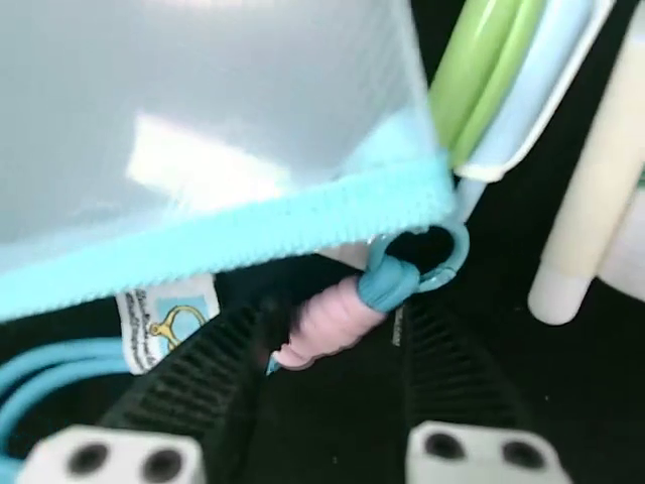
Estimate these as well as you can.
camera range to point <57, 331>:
0.144 meters
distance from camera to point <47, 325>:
0.144 meters
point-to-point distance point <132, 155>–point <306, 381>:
0.081 meters
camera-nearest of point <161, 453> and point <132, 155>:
point <161, 453>
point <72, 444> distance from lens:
0.075 meters
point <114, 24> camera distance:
0.108 meters
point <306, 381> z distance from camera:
0.139 meters
